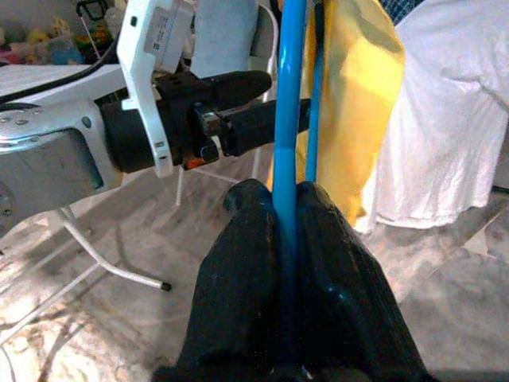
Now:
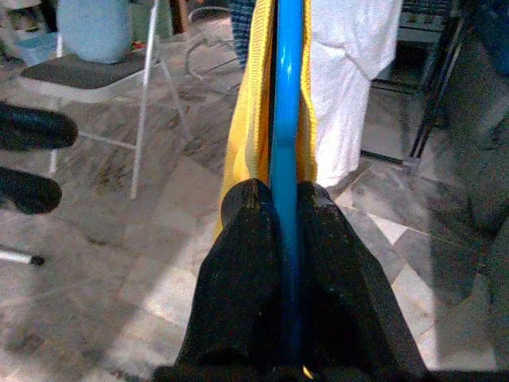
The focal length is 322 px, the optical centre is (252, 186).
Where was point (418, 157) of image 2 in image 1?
out of view
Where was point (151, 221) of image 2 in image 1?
hidden
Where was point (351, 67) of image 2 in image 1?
[486, 100]
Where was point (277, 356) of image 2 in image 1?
on the gripper
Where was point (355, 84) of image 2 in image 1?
[490, 117]
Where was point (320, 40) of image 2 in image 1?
[451, 75]
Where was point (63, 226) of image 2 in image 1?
[186, 256]
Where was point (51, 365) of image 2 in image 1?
out of view
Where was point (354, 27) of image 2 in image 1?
[492, 58]
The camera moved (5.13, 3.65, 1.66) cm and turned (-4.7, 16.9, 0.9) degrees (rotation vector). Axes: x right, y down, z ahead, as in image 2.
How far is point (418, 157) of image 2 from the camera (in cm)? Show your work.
Same point in image 1: out of view, so can't triangulate
Estimated depth ≈ 118.9 cm
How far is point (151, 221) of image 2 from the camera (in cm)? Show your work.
Same point in image 1: hidden, so can't triangulate
Estimated depth ≈ 107.7 cm
